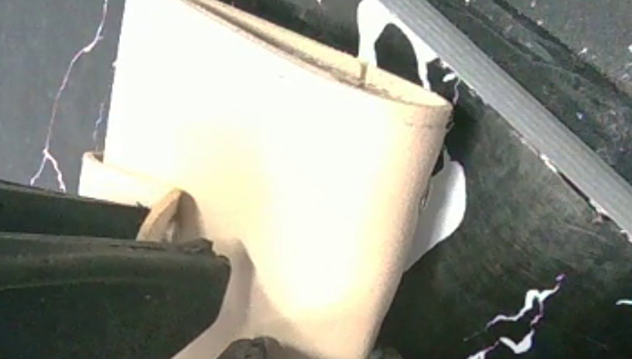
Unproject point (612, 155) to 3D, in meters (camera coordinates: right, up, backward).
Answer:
(0.049, 0.004, -0.129)

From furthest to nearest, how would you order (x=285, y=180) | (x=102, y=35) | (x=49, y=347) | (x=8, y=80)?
(x=8, y=80) → (x=102, y=35) → (x=285, y=180) → (x=49, y=347)

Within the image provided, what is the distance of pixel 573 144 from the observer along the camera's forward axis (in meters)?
0.131

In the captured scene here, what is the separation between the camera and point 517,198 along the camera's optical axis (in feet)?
0.418

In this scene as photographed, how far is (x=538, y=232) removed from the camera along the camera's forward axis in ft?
0.412

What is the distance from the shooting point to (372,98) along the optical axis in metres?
0.127

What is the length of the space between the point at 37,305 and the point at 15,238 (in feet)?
0.034

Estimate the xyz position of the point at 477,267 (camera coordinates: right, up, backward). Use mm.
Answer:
(28, -15, -133)

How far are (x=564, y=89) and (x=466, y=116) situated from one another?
1.8cm

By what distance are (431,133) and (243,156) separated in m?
0.037

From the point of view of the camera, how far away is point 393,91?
0.133 m

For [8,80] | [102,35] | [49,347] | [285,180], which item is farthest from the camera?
[8,80]

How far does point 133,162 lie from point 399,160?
62 mm

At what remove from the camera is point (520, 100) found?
0.441 ft

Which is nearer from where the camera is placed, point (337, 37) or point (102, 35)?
point (337, 37)

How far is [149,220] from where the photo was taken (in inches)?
6.00

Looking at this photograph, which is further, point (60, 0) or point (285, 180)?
point (60, 0)

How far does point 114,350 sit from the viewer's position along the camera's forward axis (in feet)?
0.417

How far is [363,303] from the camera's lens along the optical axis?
138 mm

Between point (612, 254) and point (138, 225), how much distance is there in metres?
0.087

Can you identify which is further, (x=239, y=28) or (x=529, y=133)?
(x=239, y=28)

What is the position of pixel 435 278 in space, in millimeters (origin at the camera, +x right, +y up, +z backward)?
(21, -18, -139)

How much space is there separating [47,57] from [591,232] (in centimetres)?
14.2
